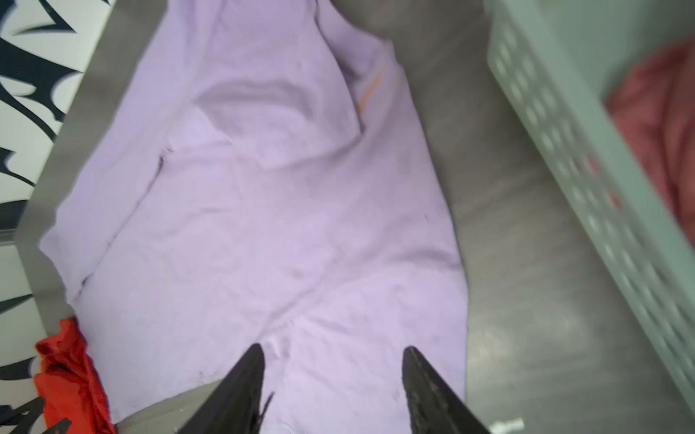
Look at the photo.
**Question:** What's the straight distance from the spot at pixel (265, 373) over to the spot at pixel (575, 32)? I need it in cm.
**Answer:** Roughly 33.7 cm.

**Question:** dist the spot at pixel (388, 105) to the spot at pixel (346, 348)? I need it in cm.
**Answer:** approx 18.8 cm

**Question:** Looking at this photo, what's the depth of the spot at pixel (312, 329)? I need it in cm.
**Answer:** Approximately 22.5 cm.

